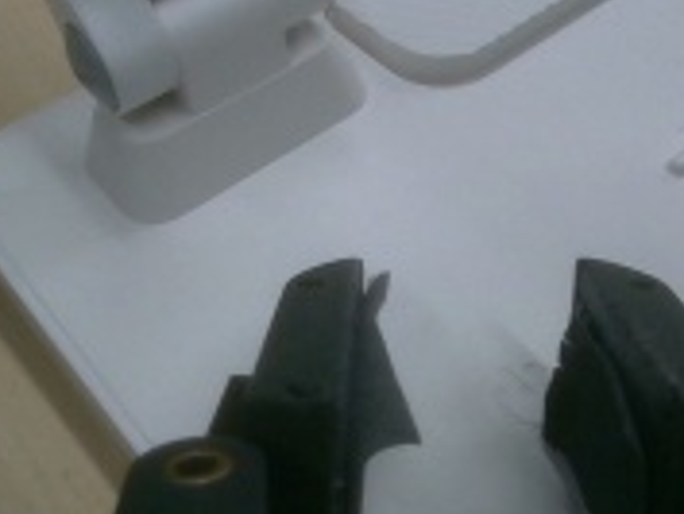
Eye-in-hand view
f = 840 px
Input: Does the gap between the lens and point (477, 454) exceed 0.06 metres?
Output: Yep
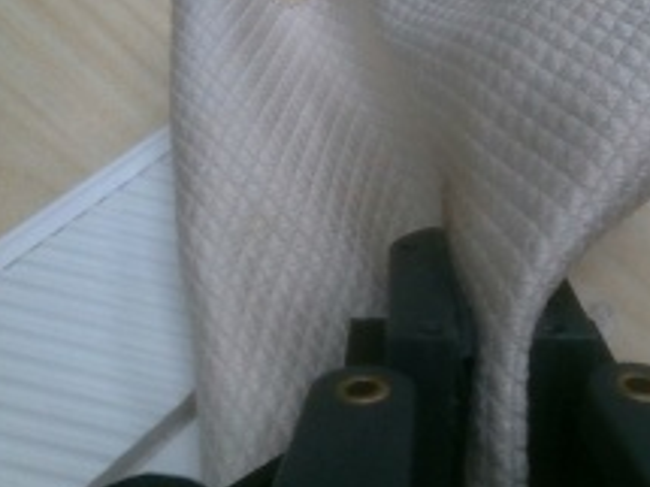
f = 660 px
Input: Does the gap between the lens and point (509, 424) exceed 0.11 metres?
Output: Nope
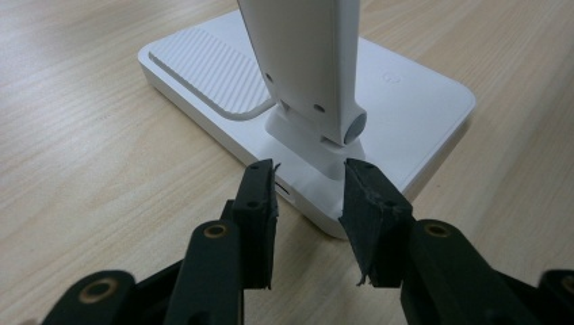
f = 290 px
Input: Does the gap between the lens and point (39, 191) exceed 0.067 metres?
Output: Yep
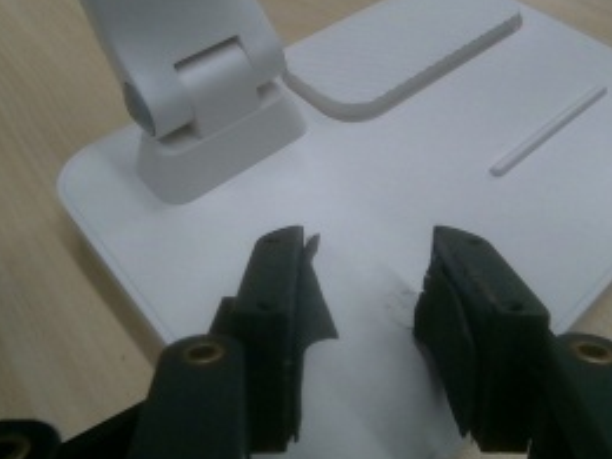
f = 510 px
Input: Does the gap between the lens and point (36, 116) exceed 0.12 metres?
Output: Yep
